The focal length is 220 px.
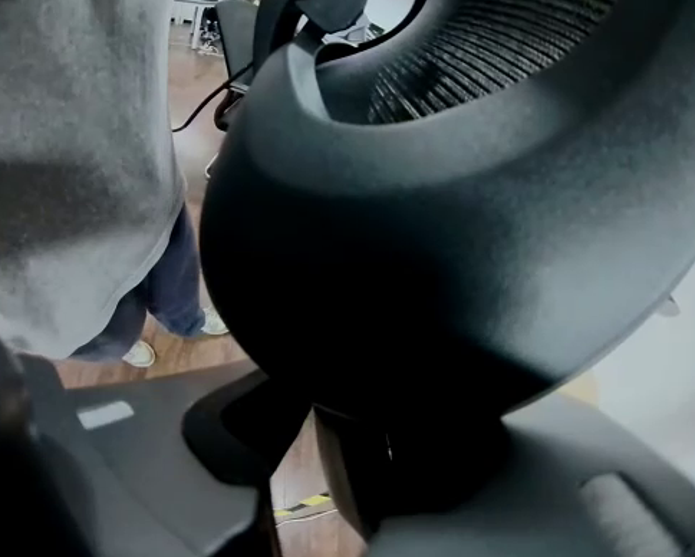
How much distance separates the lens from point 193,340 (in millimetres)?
748

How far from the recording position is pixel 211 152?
1.142 meters

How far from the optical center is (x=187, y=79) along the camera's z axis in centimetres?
129.4

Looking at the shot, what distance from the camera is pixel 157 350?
2.197 ft

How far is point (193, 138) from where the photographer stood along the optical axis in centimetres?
111.1
